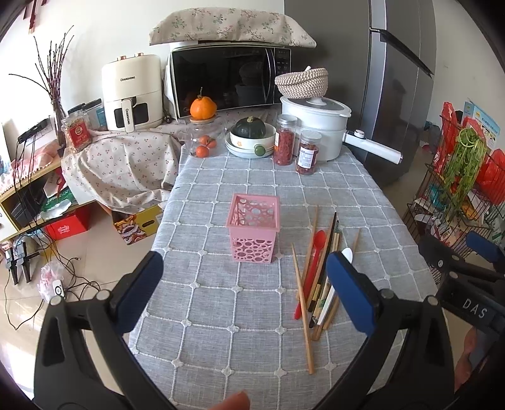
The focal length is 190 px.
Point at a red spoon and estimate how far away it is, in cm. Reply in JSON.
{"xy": [319, 238], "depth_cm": 35.7}
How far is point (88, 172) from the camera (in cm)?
53.6
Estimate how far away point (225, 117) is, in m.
0.68
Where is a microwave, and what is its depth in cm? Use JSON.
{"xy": [237, 74], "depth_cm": 58.0}
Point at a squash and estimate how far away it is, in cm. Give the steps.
Location: (251, 127)
Edge pixels: (233, 127), (265, 127)
Apparent size = 265 − 233 = 32 px
True size ≈ 10.1 cm
Distance = focal length × true size ÷ apparent size = 190 × 10.1 ÷ 32 = 60.0 cm
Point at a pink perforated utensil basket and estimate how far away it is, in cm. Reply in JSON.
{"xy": [251, 239], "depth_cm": 29.0}
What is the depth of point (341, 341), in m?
0.20
